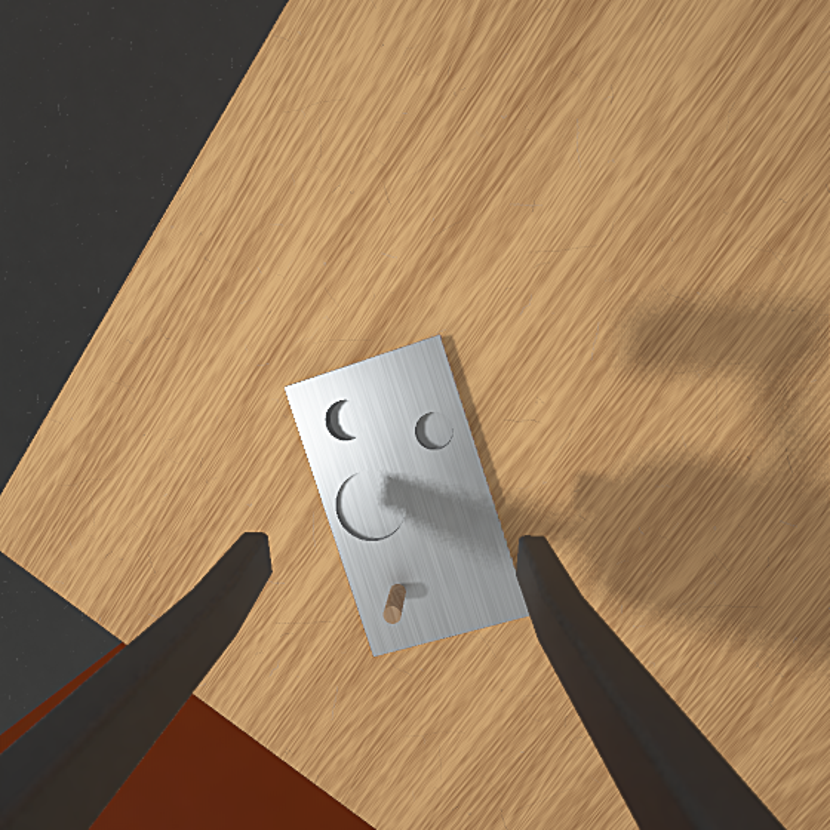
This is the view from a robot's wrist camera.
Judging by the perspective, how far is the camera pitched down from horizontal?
around 85°
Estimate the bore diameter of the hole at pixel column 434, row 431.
around 18 millimetres
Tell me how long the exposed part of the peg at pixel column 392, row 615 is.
around 20 millimetres
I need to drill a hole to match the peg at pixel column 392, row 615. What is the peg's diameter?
around 8 millimetres
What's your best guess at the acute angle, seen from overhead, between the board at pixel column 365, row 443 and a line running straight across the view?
around 72°
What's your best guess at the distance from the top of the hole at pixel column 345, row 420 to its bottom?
around 9 millimetres
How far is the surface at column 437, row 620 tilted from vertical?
around 90°
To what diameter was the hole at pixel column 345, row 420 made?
around 20 millimetres
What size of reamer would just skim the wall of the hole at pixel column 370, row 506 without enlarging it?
around 35 millimetres
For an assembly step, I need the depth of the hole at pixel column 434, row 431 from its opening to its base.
around 8 millimetres
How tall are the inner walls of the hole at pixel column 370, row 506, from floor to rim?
around 4 millimetres
